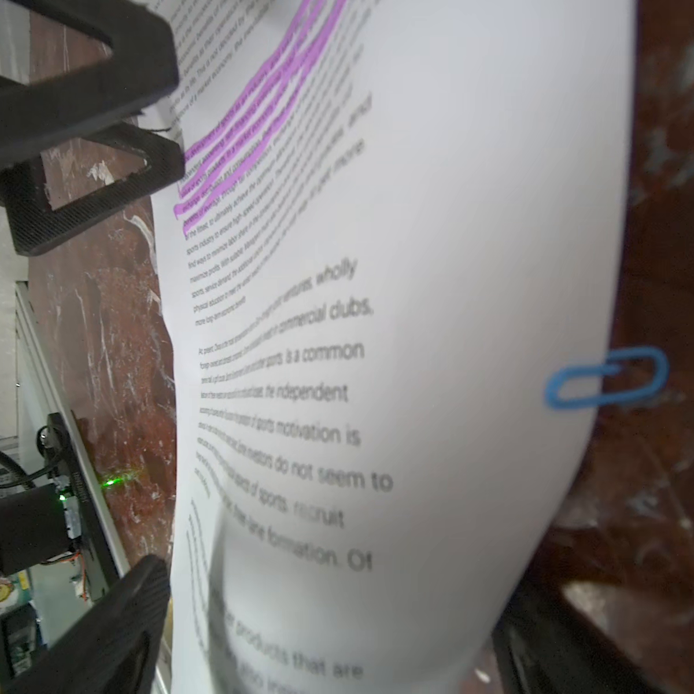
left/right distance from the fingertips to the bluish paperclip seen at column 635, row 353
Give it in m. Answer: right 0.06 m
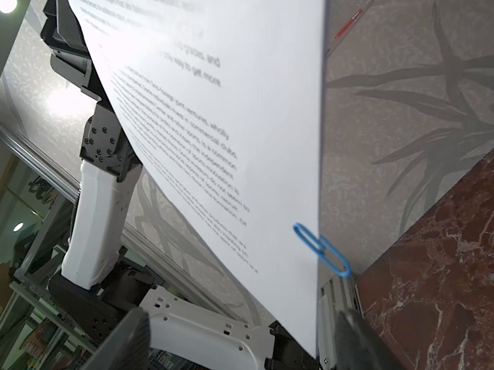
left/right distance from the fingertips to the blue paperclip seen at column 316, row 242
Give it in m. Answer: right 0.02 m
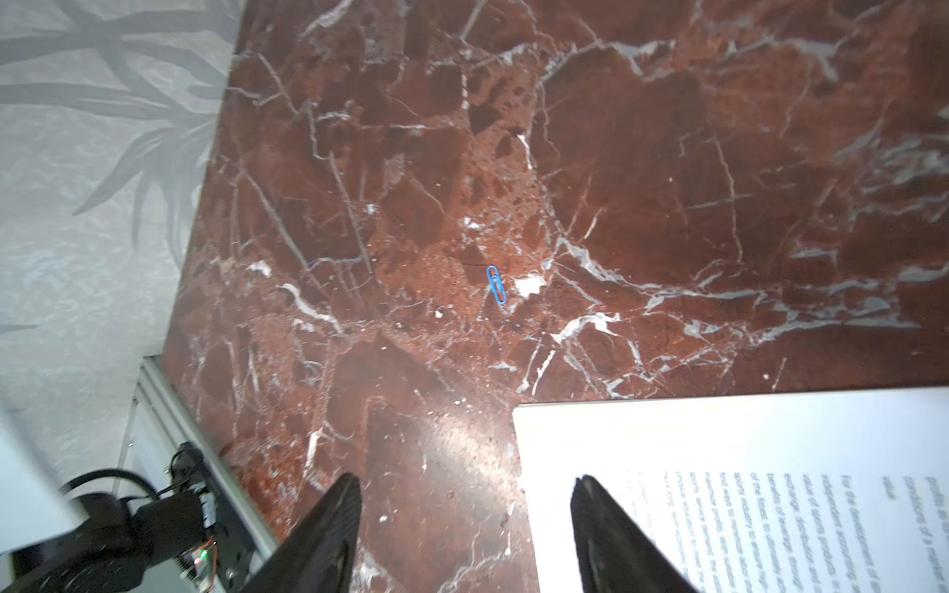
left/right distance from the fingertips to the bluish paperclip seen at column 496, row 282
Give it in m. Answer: right 0.02 m
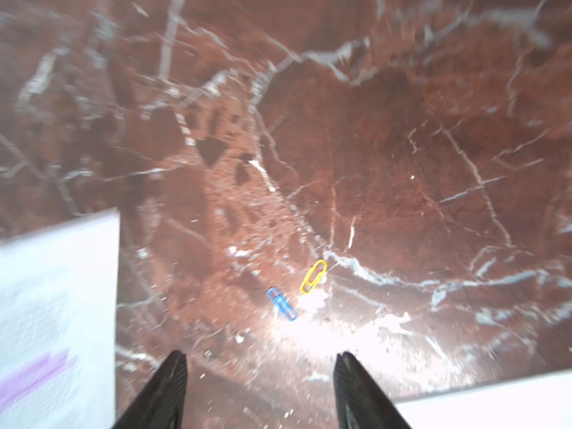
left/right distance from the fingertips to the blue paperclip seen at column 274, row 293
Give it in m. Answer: right 0.01 m
